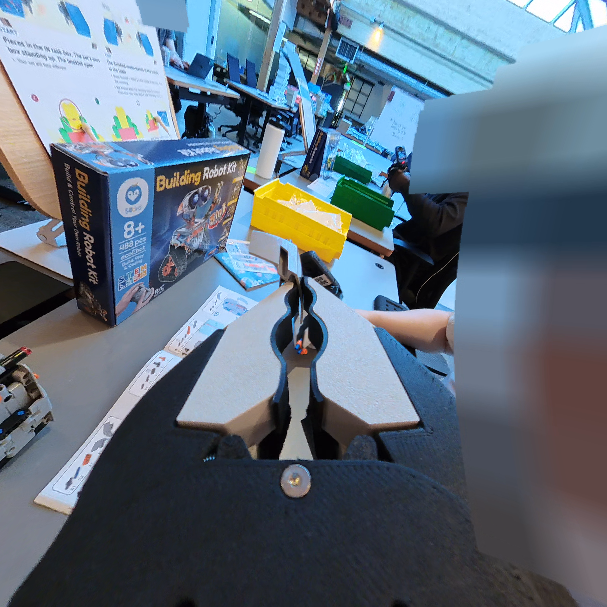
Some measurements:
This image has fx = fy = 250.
I wonder if point (162, 150) is further away from the camera than point (315, 397). Answer yes or no.
Answer:
Yes.
What's the z-distance of point (109, 257) from the camera? Reply in plain English.
Answer:
0.293 m from the camera.
Tell me if point (447, 380) is beyond 0.4 m from the camera. Answer yes or no.
Answer:
Yes.
camera to point (184, 559) distance pls
Reply in plain English.
Answer:
It's about 0.041 m away.
Distance of point (261, 362) from the lens? Reply in plain English.
Answer:
0.082 m from the camera.
Range to point (22, 276)? Reply in plain English.
Answer:
Point (22, 276) sits about 0.373 m away.
